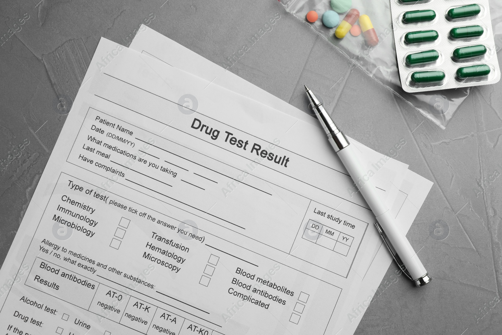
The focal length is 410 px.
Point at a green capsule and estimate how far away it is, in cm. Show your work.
Pixel: (422, 57)
Edges: (406, 61), (439, 54)
Size in pixels = √((439 - 406)² + (61 - 54)²) = 34 px
True size ≈ 2.0 cm
Distance from the camera = focal length × true size / size in pixels = 410 × 2.0 / 34 = 24.1 cm
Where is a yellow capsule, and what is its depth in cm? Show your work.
Pixel: (368, 30)
Edges: (362, 15), (374, 45)
Size in pixels = √((374 - 362)² + (45 - 15)²) = 32 px
True size ≈ 2.1 cm
Distance from the camera = focal length × true size / size in pixels = 410 × 2.1 / 32 = 26.9 cm
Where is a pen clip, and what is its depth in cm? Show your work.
Pixel: (390, 251)
Edges: (375, 222), (411, 280)
Size in pixels = √((411 - 375)² + (280 - 222)²) = 68 px
True size ≈ 4.2 cm
Distance from the camera = focal length × true size / size in pixels = 410 × 4.2 / 68 = 25.3 cm
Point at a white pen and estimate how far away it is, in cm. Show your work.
Pixel: (371, 197)
Edges: (305, 87), (423, 284)
Size in pixels = √((423 - 305)² + (284 - 87)²) = 230 px
True size ≈ 13.9 cm
Distance from the camera = focal length × true size / size in pixels = 410 × 13.9 / 230 = 24.8 cm
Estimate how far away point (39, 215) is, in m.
0.247
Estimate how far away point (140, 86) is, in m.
0.252
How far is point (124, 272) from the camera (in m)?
0.247
